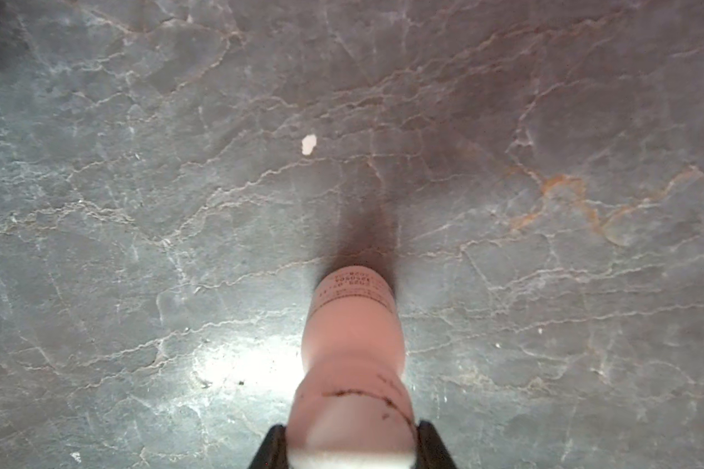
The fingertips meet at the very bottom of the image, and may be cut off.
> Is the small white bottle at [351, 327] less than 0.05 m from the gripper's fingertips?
Yes
